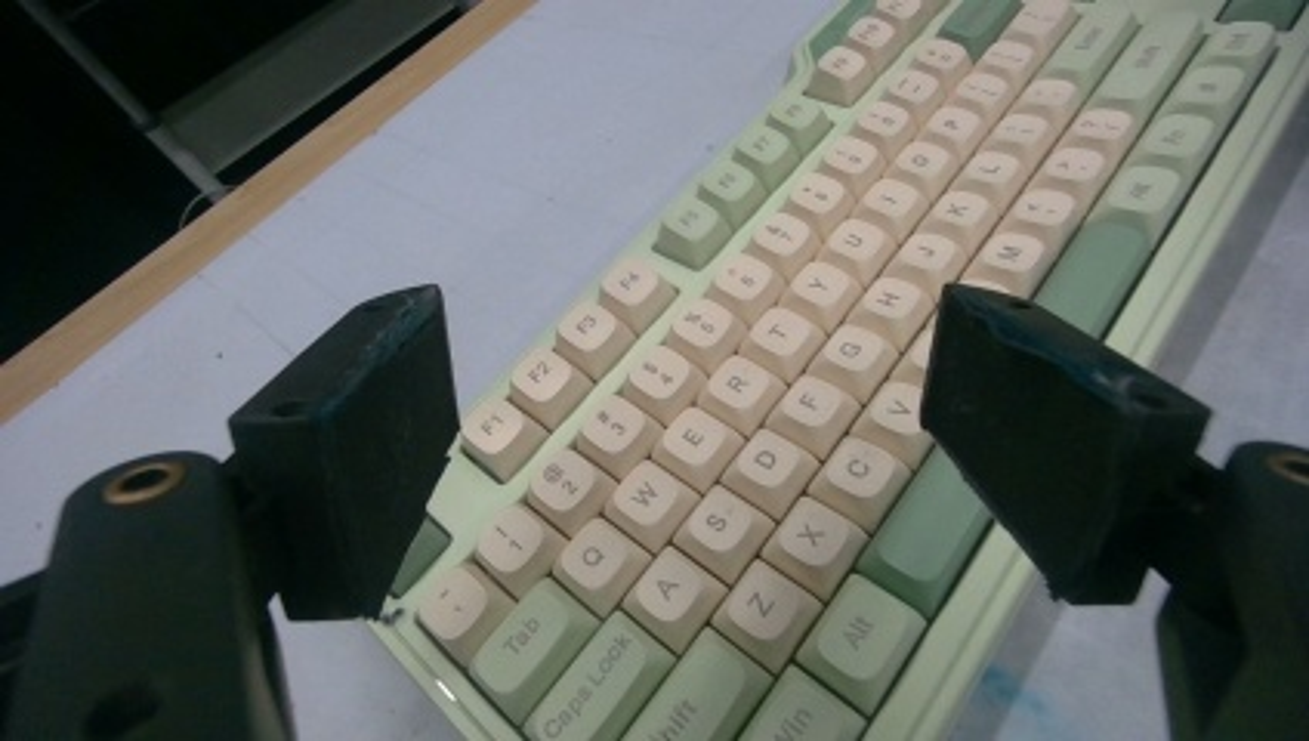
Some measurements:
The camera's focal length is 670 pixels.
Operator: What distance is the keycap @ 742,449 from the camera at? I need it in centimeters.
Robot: That's 16.9 centimeters.
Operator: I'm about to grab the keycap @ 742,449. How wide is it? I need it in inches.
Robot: I'd estimate 0.6 inches.
